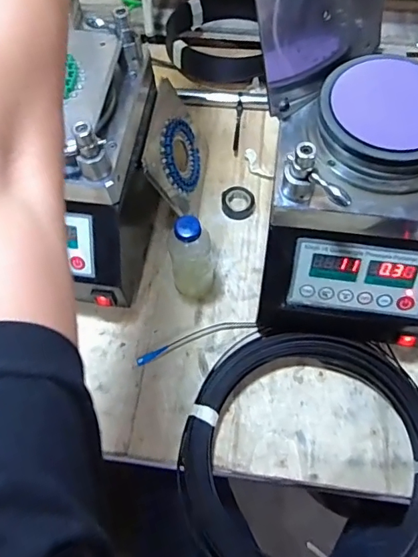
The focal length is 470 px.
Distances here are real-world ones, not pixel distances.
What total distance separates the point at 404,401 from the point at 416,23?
0.804 metres

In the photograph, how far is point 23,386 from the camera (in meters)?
0.163

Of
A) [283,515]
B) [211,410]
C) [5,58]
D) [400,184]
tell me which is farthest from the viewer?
[283,515]

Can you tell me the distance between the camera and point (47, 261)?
193mm

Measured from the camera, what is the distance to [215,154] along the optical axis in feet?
2.632

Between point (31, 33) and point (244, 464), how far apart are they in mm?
545

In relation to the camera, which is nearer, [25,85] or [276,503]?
[25,85]

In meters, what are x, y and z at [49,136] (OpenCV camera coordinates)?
(-0.079, -0.070, 0.228)

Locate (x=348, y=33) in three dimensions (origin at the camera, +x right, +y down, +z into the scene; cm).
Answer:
(15.9, -27.9, 52.5)

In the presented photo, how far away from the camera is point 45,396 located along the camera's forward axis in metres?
0.166

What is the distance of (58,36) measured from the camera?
0.242 metres

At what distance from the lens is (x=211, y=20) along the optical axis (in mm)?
970

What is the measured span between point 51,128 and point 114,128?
0.334 m

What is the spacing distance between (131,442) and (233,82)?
634 millimetres

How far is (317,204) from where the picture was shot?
1.599 feet

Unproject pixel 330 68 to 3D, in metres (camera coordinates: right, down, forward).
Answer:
(0.139, -0.242, 0.534)

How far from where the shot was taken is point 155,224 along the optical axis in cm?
75.6

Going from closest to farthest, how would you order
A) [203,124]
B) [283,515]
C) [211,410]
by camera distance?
1. [211,410]
2. [203,124]
3. [283,515]

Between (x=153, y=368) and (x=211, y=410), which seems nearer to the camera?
(x=211, y=410)

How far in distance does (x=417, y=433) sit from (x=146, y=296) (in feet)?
1.300

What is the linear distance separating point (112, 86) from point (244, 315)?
358mm

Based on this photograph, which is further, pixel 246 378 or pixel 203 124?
pixel 203 124

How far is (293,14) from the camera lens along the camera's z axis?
453mm
